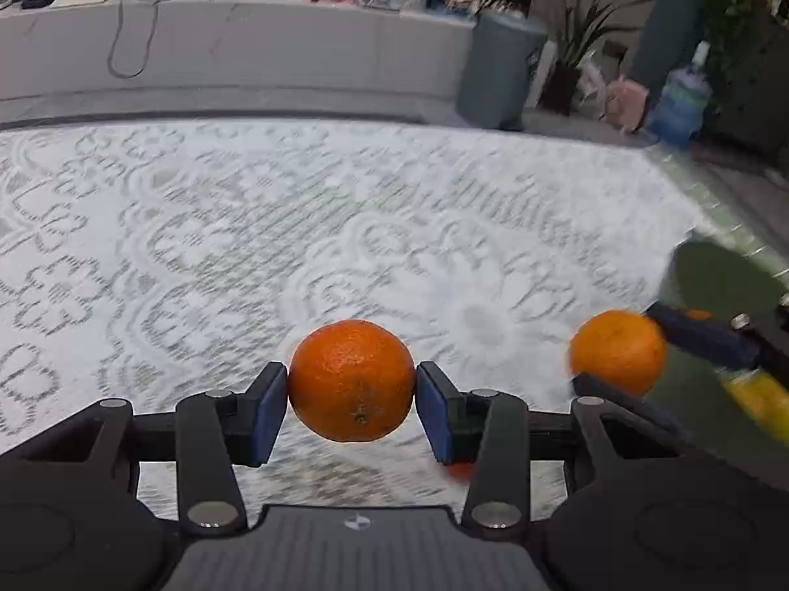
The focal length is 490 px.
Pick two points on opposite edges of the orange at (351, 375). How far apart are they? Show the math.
Actual size ≈ 3.8 cm
Edges: (351, 320), (351, 441)
Apparent size = 441 - 320 = 121 px
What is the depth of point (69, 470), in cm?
6.3
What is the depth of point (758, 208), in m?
1.79
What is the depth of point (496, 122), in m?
1.63
